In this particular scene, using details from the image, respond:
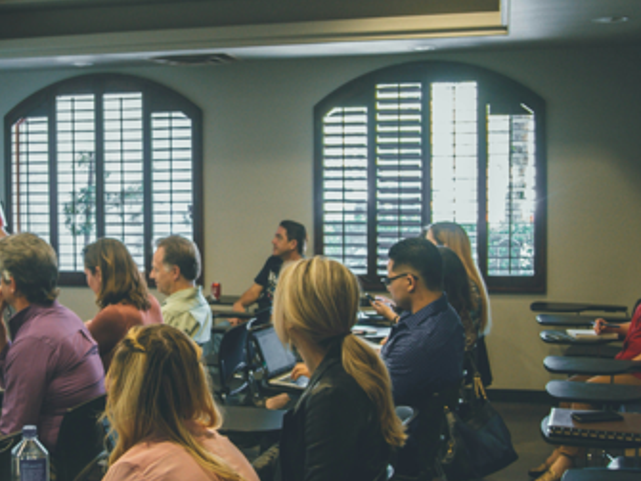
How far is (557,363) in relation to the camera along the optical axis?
14.2 ft

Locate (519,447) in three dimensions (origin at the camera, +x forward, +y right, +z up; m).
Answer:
(5.51, 1.27, -1.33)

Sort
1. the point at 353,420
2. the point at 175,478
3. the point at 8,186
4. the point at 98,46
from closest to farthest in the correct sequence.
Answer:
the point at 175,478
the point at 353,420
the point at 98,46
the point at 8,186

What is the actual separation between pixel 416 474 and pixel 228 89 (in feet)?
15.3

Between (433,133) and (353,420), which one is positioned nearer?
(353,420)

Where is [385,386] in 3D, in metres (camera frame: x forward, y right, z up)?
(2.39, 0.18, -0.41)

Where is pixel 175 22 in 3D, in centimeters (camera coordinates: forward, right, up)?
(669, -113, 169)

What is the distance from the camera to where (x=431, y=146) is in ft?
22.9

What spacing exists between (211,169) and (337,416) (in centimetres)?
532

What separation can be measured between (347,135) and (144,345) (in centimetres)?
546

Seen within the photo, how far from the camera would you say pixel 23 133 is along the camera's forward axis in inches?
298

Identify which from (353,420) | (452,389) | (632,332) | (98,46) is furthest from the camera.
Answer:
(98,46)

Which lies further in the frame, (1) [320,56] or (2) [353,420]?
(1) [320,56]

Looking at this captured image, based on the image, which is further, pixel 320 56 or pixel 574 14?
pixel 320 56

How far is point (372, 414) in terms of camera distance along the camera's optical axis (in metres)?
2.29

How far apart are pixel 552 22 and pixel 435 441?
3302 mm

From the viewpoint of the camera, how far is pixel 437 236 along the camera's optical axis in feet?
17.6

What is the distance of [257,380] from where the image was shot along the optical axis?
509cm

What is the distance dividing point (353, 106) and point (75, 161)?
249 cm

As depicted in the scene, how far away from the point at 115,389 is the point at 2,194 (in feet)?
20.8

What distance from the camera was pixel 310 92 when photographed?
7122 mm

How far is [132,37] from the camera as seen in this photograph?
20.9 ft

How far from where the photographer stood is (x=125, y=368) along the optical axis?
177 centimetres
